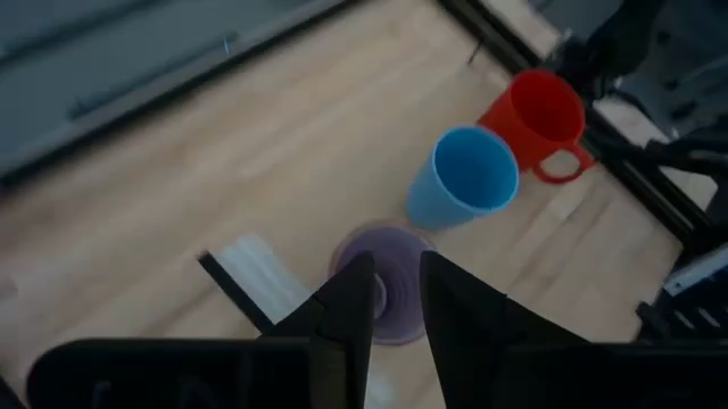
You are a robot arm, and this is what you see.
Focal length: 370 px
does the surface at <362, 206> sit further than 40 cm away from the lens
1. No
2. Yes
2

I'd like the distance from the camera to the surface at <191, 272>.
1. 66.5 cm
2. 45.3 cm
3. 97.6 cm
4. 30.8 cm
2

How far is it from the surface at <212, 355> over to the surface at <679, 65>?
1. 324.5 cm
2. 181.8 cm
1

